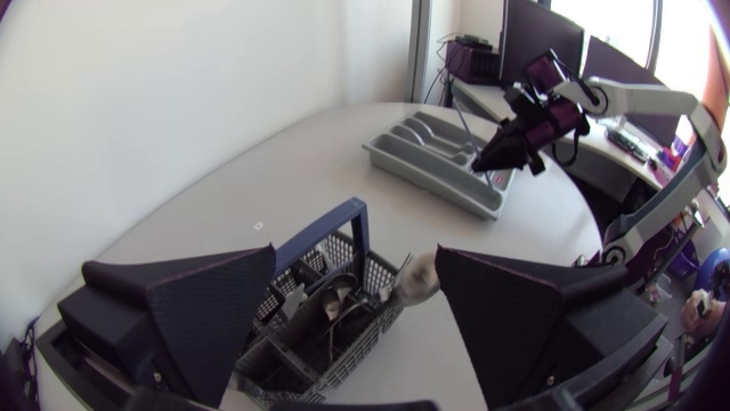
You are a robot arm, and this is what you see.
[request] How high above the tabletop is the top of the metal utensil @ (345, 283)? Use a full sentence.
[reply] Measured up from the tabletop, the highest point of the metal utensil @ (345, 283) is at 11.7 cm.
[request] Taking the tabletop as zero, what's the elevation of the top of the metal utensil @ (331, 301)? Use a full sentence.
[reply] The top of the metal utensil @ (331, 301) is 10.6 cm above the tabletop.
